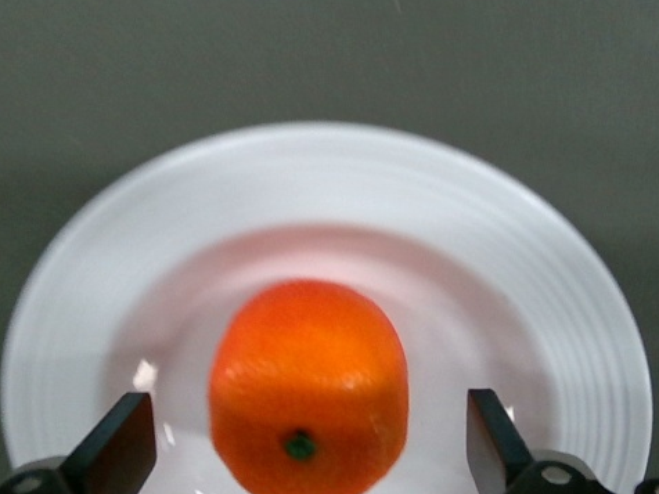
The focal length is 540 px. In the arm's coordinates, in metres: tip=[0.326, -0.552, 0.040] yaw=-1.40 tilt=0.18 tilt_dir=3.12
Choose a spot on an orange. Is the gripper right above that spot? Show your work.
Orange: pixel (309, 390)
Where the gripper would land: (312, 425)
Error right in the picture ≈ 0.002 m
Error up in the picture ≈ 0.024 m
Picture right, in the arm's axes = (cos(yaw), sin(yaw)) = (cos(-1.40), sin(-1.40)) = (0.170, -0.985)
Picture up, in the arm's axes = (-sin(yaw), cos(yaw)) = (0.985, 0.170)
Move = error right · picture right + error up · picture up = 0.002 · (0.170, -0.985) + 0.024 · (0.985, 0.170) = (0.024, 0.002) m
New position = tip + move = (0.326, -0.552) + (0.024, 0.002) = (0.350, -0.550) m
Distance to move = √(0.024² + 0.002²) = 0.024 m
Lined up (within 0.02 m)? 0.024 ≥ 0.02, so no
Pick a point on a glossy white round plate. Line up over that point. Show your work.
Glossy white round plate: pixel (500, 300)
Where the gripper would land: (312, 425)
Error right in the picture ≈ 0.060 m
Error up in the picture ≈ 0.031 m
Picture right, in the arm's axes = (cos(yaw), sin(yaw)) = (cos(-1.40), sin(-1.40)) = (0.170, -0.985)
Picture up, in the arm's axes = (-sin(yaw), cos(yaw)) = (0.985, 0.170)
Move = error right · picture right + error up · picture up = 0.060 · (0.170, -0.985) + 0.031 · (0.985, 0.170) = (0.041, -0.054) m
New position = tip + move = (0.326, -0.552) + (0.041, -0.054) = (0.367, -0.606) m
Distance to move = √(0.041² + (-0.054)²) = 0.068 m
Lined up to begin with (within 0.02 m)? 0.068 ≥ 0.02, so no
